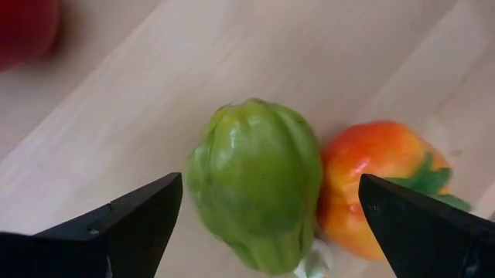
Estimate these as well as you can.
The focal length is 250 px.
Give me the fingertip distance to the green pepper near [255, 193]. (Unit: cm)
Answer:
Looks like 0.8 centimeters.
